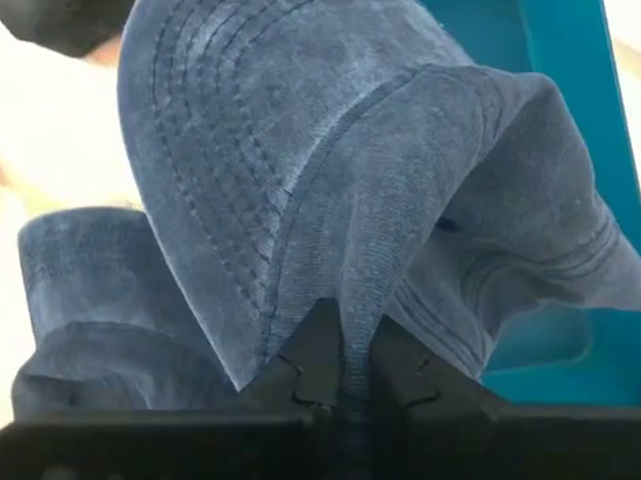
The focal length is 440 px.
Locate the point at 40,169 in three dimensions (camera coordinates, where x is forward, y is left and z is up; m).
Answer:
(0.326, 0.213, 0.054)

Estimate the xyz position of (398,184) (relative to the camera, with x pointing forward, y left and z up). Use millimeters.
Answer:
(104, -18, 13)

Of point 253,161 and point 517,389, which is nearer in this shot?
point 253,161

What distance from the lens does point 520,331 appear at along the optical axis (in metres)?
0.272

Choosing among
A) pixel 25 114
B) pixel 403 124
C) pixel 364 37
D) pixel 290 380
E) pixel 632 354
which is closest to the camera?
pixel 290 380

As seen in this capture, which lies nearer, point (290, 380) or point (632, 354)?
point (290, 380)

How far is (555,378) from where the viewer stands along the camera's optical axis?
0.269 metres

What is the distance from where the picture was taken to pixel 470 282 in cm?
15.4

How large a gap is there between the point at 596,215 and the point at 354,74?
0.300ft

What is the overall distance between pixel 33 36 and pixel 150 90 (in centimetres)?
19.9

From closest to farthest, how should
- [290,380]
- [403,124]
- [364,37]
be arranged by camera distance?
[290,380], [403,124], [364,37]

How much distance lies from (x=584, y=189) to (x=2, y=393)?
0.442 metres

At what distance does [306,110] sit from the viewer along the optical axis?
12.6cm

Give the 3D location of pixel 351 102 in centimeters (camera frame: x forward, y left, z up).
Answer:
(12.3, -0.9, 3.8)

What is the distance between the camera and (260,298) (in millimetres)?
118

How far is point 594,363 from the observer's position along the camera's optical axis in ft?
0.855

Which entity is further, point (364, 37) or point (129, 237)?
point (129, 237)

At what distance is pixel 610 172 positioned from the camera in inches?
8.14

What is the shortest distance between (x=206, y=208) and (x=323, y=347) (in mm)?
68

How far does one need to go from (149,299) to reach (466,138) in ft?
0.816

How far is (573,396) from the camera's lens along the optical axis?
262mm

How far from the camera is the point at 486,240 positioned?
0.153 metres
